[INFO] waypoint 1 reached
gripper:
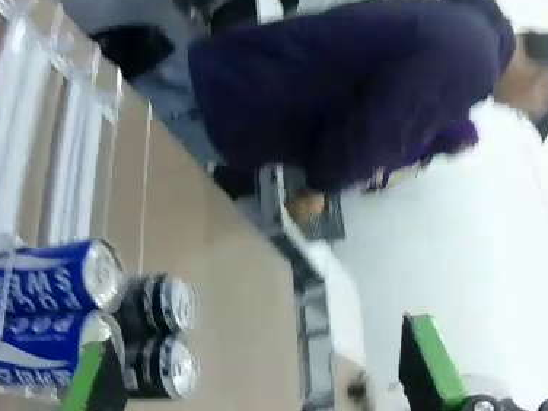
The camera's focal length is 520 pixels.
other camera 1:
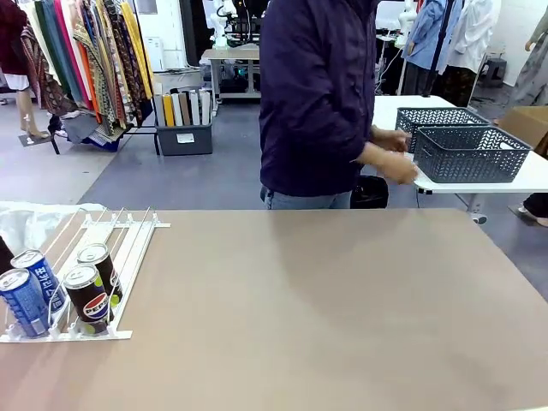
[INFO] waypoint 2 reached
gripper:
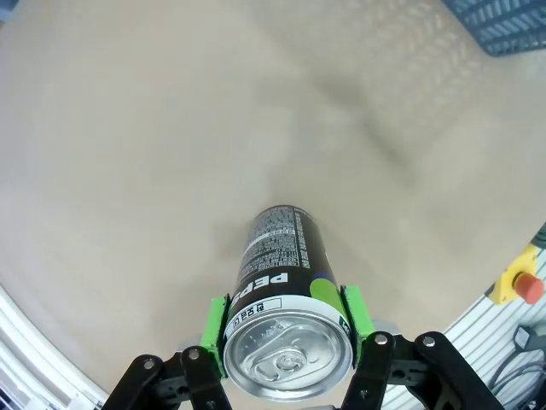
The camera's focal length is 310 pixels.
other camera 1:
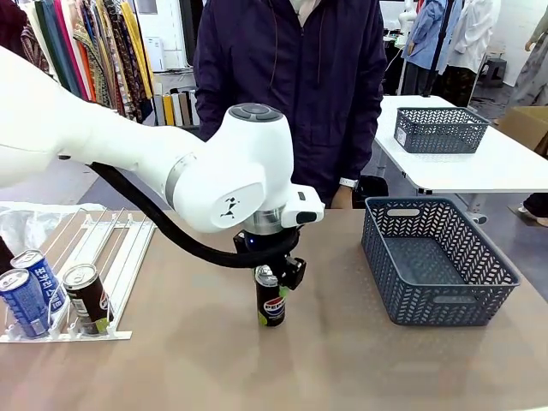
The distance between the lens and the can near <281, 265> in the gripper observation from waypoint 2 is 13.7 cm.
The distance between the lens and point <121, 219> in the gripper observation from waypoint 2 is 25.0 cm.
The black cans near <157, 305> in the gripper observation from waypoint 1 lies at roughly 43.7 cm from the camera.
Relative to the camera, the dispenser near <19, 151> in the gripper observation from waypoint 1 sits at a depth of 48.1 cm.
